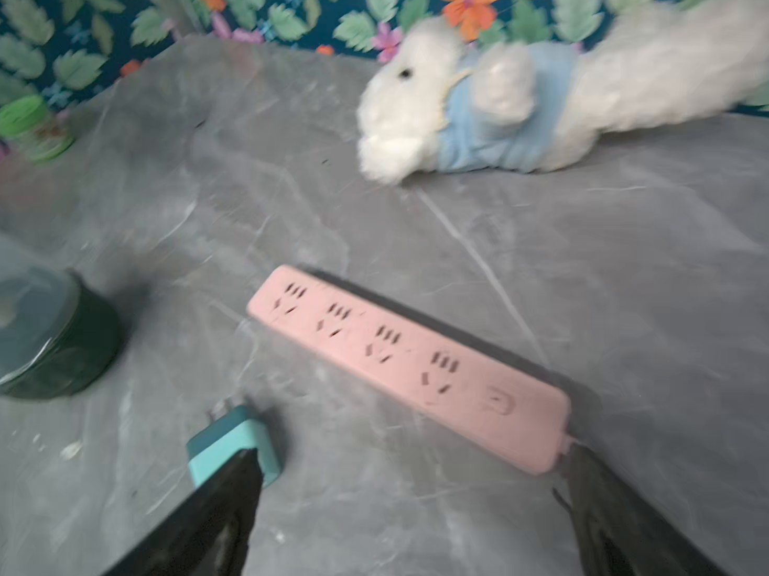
- what's the side-to-side gap from the fingers to the pink power strip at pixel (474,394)
Round it.
- 4 cm right
- distance from fingertips to the teal charger plug? Round it.
- Roughly 17 cm
- find the forward offset of the pink power strip from the fingertips along the gripper's axis
Round it.
- Roughly 9 cm
